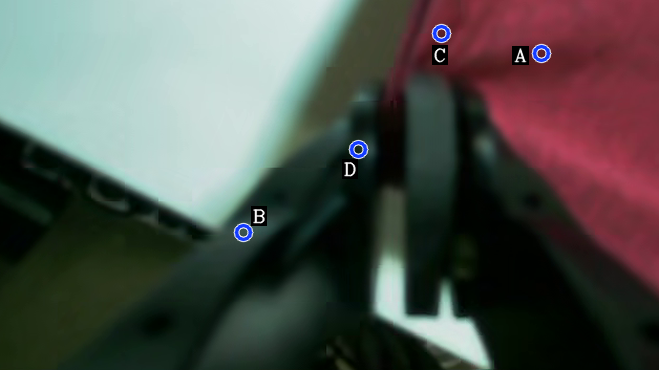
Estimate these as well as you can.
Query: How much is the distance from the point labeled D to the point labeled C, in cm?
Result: ~5.5 cm
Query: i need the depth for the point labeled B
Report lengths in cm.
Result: ~8.1 cm
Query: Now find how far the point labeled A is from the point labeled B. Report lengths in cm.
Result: ~10.0 cm
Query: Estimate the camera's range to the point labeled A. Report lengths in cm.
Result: ~14.2 cm
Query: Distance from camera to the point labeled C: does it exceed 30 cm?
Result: no
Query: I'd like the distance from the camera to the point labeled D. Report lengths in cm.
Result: ~10.0 cm
